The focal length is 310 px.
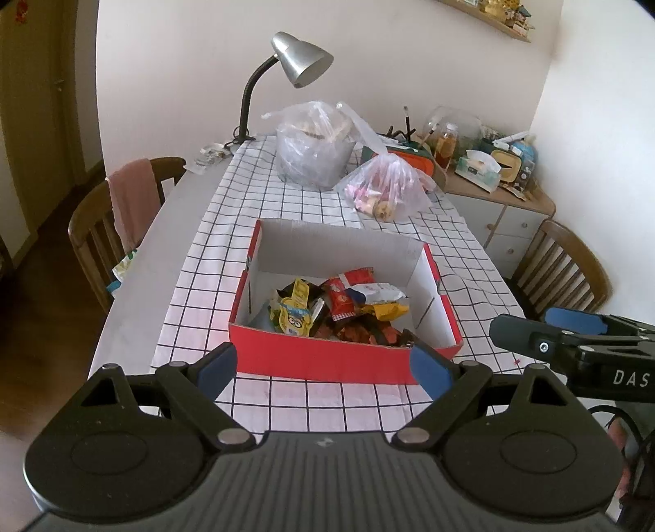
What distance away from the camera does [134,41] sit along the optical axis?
0.67 metres

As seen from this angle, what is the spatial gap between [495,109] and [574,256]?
2.198ft

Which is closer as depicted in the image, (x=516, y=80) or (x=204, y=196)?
(x=204, y=196)

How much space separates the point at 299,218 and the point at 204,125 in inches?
24.32

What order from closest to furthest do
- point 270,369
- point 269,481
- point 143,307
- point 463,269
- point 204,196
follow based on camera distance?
point 269,481
point 270,369
point 143,307
point 463,269
point 204,196

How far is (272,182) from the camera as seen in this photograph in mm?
772

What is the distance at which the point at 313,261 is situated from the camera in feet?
1.66

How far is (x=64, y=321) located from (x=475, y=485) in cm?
172.7

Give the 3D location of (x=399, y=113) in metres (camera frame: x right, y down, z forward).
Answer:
(0.277, -0.587, 1.010)

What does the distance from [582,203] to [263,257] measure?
117.0 cm

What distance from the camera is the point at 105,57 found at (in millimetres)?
674

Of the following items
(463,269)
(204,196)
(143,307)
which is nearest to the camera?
(143,307)

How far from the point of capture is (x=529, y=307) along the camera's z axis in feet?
3.48

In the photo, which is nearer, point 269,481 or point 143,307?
point 269,481

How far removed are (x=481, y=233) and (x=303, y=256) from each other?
81.6cm

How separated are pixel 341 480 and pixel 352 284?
0.43m

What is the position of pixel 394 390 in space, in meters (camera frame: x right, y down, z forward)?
(0.095, 0.161, 0.391)

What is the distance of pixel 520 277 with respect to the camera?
3.782 feet

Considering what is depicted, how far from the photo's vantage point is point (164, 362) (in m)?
0.36

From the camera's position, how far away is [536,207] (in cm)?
99.4

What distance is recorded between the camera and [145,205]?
754 millimetres

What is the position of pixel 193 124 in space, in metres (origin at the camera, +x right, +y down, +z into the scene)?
(-0.470, -0.528, 0.936)

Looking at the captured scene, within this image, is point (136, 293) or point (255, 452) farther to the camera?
point (136, 293)
